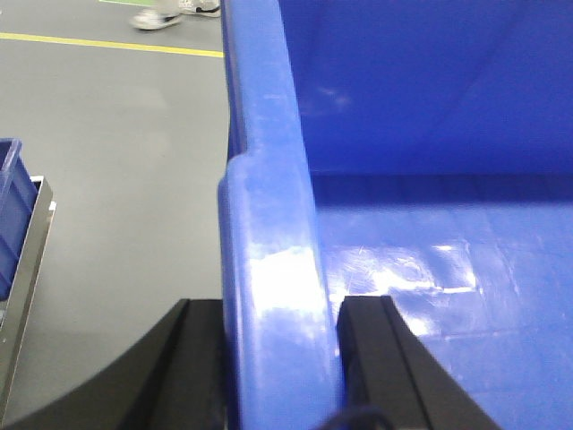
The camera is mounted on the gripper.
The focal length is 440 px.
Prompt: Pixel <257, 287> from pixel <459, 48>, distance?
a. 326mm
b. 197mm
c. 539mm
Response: b

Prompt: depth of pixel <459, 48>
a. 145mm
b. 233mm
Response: b

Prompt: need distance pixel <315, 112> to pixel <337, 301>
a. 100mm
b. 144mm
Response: b

